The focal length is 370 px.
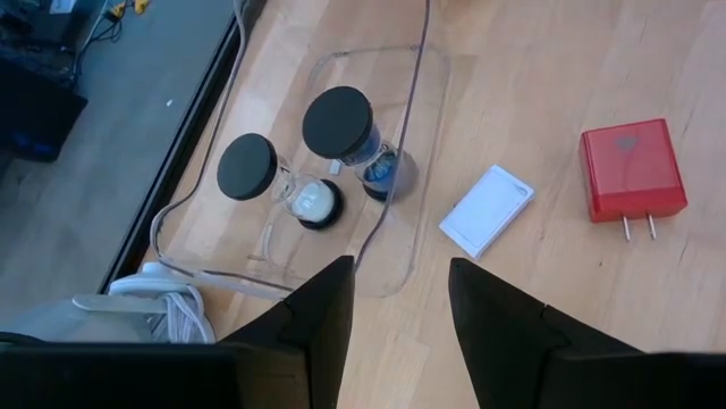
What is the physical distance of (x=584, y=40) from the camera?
0.917 feet

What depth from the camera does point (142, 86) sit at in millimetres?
2107

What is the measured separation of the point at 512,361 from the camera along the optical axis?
6.8cm

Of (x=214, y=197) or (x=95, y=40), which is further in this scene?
(x=95, y=40)

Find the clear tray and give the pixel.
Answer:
(342,170)

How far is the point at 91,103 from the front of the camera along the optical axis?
7.524 feet

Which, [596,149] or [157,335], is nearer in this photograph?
[596,149]

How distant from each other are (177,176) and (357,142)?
0.296 metres

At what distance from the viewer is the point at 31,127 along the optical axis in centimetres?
214.6

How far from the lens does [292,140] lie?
0.372 meters

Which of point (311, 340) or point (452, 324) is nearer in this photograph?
point (311, 340)

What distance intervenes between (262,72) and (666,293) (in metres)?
0.415

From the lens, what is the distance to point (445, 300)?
268 millimetres

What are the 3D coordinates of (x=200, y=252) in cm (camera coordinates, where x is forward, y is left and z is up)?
(38.0, 17.3, -4.6)

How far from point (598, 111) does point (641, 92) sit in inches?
1.13

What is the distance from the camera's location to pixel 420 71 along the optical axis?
13.13 inches

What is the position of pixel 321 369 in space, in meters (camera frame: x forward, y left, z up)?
(0.067, 0.008, -0.029)

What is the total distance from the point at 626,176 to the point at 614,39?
0.401 feet
